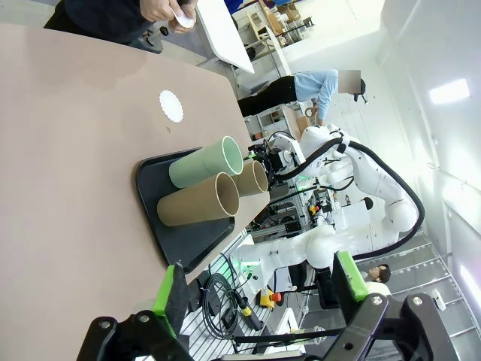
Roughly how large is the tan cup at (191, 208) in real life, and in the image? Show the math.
Real span ≈ 17.4 cm
Endpoints: (162, 221), (237, 189)
Span in pixels = sqrt((237 - 162)^2 + (221 - 189)^2) = 82 px
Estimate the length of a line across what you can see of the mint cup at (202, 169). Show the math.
Real span ≈ 17.4 cm
Endpoints: (173, 184), (239, 151)
Span in pixels = sqrt((239 - 173)^2 + (184 - 151)^2) = 74 px
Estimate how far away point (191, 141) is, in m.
0.753
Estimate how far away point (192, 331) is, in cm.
73.4
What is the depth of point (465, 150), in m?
2.741
